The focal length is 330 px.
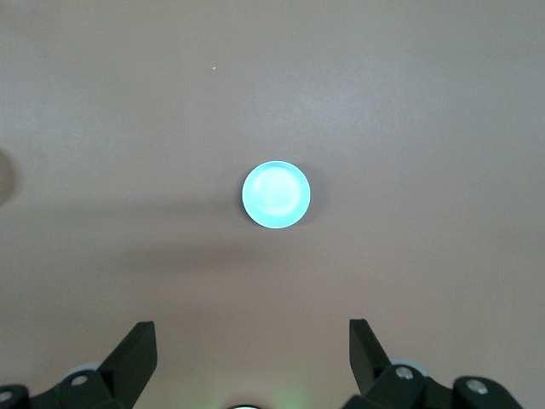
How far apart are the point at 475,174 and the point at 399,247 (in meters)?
0.194

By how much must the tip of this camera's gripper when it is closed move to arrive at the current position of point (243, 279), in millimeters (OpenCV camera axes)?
(-51, 83, 479)

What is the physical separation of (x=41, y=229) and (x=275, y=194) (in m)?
0.454

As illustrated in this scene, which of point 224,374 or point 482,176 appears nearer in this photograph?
point 482,176

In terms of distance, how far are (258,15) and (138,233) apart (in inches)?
17.71

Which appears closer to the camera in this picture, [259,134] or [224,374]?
[259,134]

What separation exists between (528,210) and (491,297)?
0.183m

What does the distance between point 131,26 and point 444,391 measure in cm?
66.3

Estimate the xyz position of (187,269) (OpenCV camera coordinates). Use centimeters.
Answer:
(-16.9, 12.4, 64.0)

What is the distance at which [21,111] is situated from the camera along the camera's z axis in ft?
1.930

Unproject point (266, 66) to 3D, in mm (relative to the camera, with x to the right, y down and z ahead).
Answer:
(-14, -243, 576)

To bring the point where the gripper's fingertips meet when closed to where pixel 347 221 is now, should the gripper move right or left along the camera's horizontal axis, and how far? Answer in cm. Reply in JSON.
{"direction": "right", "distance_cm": 14.9}

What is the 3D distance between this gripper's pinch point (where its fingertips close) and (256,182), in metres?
0.442

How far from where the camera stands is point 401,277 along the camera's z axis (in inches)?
25.28

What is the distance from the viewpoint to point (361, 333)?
0.132 m

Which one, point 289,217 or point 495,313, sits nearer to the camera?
point 289,217

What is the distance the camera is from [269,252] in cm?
63.5

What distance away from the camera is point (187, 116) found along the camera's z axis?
1.938 ft

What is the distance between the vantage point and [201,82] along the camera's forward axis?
580 mm

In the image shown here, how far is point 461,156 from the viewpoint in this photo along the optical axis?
1.974 ft

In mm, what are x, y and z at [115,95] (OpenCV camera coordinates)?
(-285, -198, 584)

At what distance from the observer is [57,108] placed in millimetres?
588

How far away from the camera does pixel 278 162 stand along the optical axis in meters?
0.574

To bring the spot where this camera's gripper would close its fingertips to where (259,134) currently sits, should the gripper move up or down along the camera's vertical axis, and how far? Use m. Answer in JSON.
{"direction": "up", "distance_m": 0.189}

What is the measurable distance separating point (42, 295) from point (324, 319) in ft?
1.852
